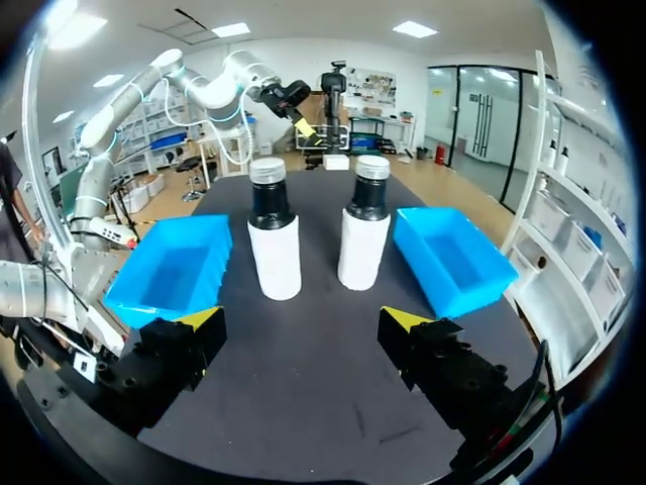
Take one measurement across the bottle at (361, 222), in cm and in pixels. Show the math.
Real span ≈ 6.1 cm
Opposite edges: (343, 221), (389, 225)
Span in pixels = √((389 − 343)² + (225 − 221)²) = 46 px
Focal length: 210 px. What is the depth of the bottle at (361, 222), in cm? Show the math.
Distance from the camera = focal length × real span ÷ span in pixels = 210 × 6.1 ÷ 46 = 27.8 cm
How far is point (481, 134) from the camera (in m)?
2.652
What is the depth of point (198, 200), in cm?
230.2
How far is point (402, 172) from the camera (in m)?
3.142
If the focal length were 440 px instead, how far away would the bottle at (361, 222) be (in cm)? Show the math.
Distance from the camera = focal length × real span ÷ span in pixels = 440 × 6.1 ÷ 46 = 58.3 cm
